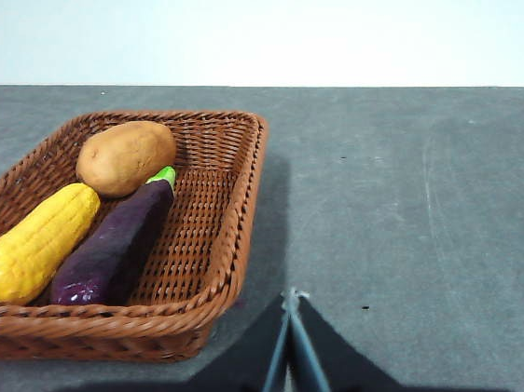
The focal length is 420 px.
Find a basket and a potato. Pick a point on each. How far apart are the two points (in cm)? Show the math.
Basket: pixel (227, 234), depth ≈ 26.0 cm
Potato: pixel (127, 156), depth ≈ 36.1 cm
Difference in the image plane ≈ 12.0 cm
Depth difference = 36.1 − 26.0 = 10.1 cm
Straight-line distance = √(difference in the image plane² + depth difference²) = √(12.0² + 10.1²) = 15.7 cm
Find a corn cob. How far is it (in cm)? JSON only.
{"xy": [35, 243], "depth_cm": 26.8}
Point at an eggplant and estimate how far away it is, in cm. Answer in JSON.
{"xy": [115, 247], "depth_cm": 26.6}
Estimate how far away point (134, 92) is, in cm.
68.7
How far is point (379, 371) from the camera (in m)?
0.086
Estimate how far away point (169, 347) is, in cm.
23.6
